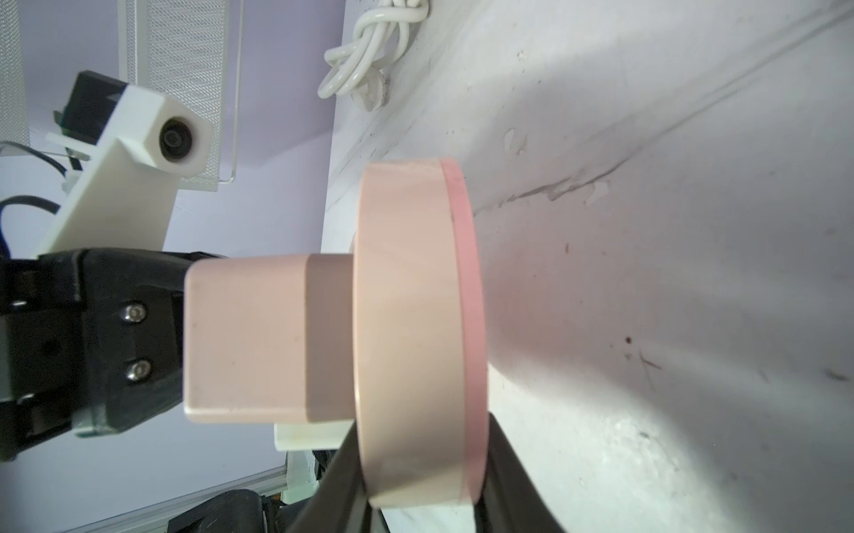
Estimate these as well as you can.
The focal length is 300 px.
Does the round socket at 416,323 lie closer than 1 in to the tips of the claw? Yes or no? no
